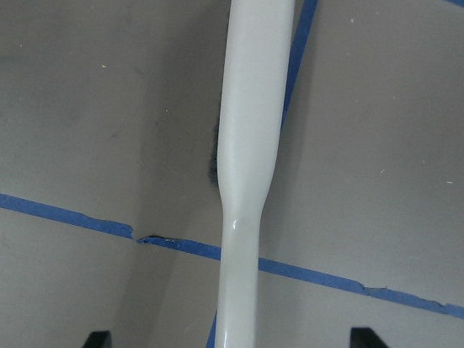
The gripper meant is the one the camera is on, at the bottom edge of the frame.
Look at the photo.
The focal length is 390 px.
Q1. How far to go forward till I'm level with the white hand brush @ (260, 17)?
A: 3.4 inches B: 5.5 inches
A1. A

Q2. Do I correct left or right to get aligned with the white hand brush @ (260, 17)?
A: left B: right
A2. B

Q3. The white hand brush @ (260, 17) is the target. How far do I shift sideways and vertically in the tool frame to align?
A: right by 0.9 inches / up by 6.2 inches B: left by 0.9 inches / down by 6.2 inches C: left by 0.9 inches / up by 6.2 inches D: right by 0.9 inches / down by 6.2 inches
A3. A

